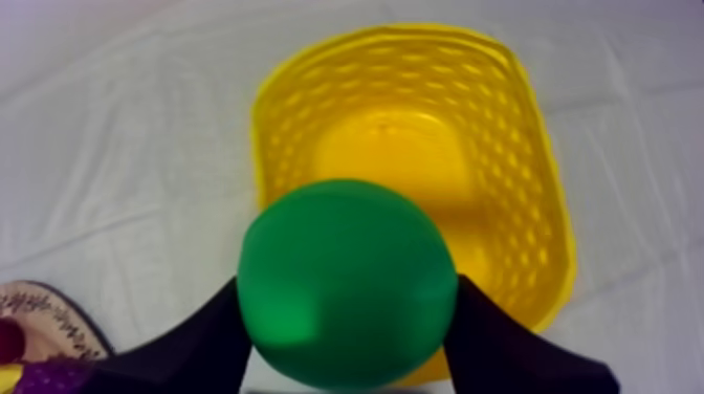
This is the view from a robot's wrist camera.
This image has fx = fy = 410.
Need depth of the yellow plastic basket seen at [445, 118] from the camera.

34.3 cm

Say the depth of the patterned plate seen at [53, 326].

29.1 cm

